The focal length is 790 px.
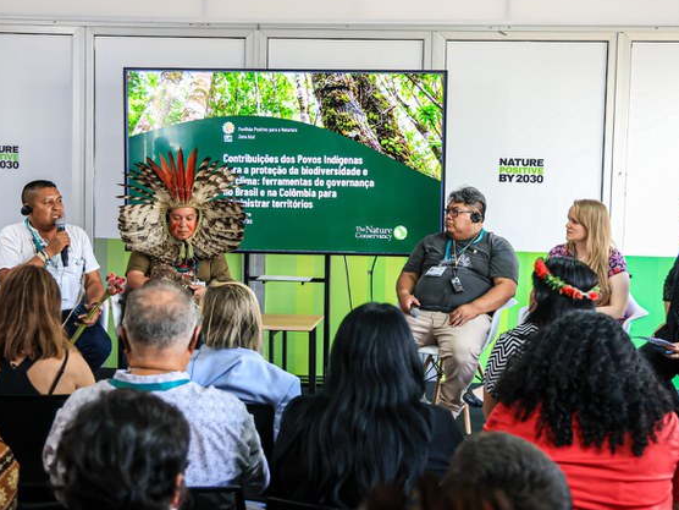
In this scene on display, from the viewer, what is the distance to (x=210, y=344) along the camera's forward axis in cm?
277

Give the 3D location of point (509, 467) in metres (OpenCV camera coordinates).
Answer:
(0.24, 0.30, 1.13)

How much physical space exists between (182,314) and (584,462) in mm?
1041

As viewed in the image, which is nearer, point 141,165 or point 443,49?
point 141,165

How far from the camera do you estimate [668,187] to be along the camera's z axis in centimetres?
523

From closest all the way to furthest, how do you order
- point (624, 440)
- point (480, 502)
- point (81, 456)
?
point (480, 502) < point (81, 456) < point (624, 440)

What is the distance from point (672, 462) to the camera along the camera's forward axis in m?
1.85

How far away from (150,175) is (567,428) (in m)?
3.05

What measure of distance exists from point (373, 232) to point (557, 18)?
6.20 ft

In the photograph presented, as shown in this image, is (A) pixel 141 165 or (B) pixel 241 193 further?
(B) pixel 241 193

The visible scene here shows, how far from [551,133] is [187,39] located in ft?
8.43

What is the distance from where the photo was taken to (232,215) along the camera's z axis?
13.8ft

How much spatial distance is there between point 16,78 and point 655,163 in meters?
4.43

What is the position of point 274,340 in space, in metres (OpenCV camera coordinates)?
(-0.45, 0.59, 5.56)

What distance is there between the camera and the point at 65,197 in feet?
18.4

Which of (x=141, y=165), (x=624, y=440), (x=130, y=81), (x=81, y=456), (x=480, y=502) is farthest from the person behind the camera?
(x=130, y=81)

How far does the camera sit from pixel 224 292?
2841 mm

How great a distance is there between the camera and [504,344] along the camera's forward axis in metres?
2.89

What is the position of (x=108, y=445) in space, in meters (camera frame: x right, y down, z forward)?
(-0.37, 0.30, 1.28)

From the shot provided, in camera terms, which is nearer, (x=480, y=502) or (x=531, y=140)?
(x=480, y=502)

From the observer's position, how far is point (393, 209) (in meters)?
5.05

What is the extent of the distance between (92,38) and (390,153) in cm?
226

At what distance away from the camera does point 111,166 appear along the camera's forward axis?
18.3 ft
